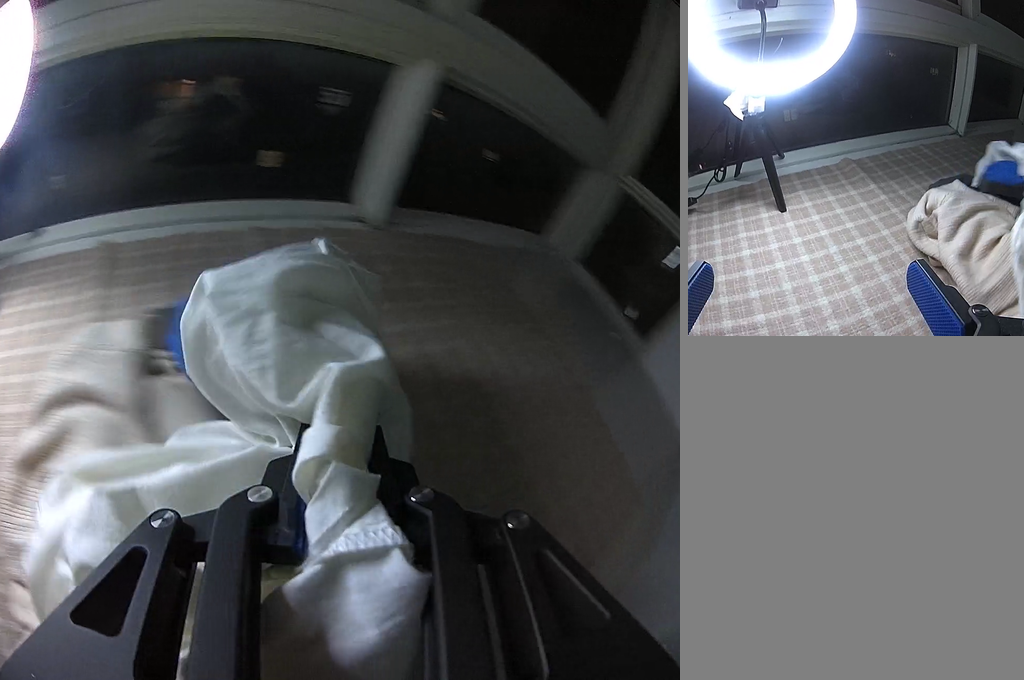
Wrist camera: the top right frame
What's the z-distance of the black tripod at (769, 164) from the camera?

40.0 cm.

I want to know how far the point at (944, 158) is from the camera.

63.3 cm.

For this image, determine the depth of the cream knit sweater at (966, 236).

28.7 cm.

